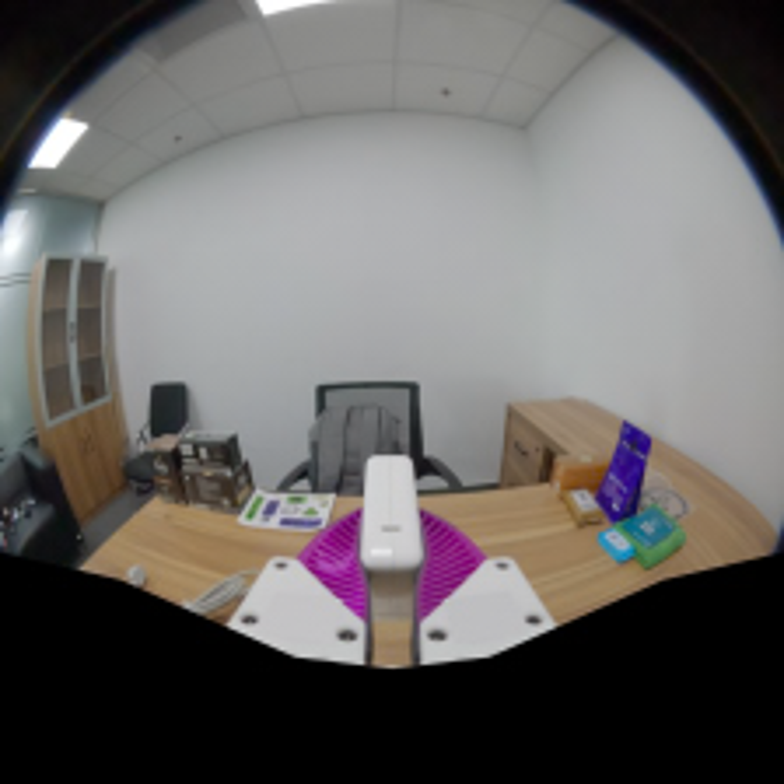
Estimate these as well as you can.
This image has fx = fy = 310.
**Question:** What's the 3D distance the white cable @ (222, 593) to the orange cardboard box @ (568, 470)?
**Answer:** Approximately 69.1 cm

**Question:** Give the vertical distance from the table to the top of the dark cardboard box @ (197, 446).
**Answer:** Approximately 16.5 cm

